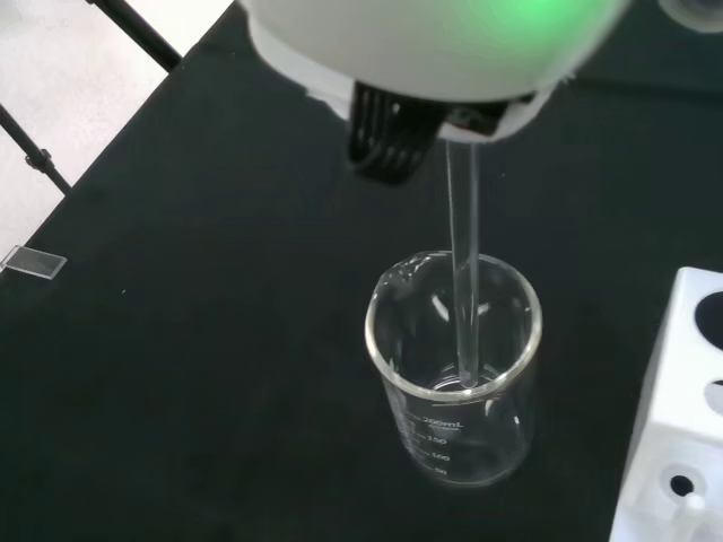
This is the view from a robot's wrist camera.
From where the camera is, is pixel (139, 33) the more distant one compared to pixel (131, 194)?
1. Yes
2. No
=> 1
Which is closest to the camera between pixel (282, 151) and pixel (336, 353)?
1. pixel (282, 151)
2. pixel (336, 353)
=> 2
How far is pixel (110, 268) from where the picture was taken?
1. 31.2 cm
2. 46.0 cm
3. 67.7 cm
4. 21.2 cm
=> 2
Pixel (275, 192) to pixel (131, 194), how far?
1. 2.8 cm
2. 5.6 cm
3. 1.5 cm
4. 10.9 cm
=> 4
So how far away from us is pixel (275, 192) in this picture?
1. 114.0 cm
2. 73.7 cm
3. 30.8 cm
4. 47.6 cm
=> 4
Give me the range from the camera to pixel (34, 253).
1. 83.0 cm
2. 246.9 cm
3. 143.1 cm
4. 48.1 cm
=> 4
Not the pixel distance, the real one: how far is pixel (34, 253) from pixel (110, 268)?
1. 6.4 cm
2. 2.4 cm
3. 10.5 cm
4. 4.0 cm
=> 1
